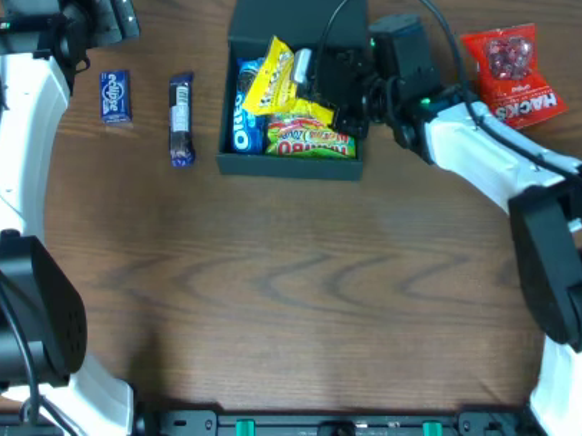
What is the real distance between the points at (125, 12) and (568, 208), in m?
0.522
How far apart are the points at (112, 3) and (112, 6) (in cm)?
0.3
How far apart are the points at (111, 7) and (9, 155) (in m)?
0.297
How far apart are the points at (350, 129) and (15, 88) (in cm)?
41.5
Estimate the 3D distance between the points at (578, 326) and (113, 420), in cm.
44.4
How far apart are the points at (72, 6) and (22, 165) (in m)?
0.250
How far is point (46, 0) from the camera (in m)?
0.597
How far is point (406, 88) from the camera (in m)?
0.713
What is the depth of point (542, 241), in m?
0.484
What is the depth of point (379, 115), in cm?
78.8
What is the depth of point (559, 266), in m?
0.486
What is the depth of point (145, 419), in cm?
70.4
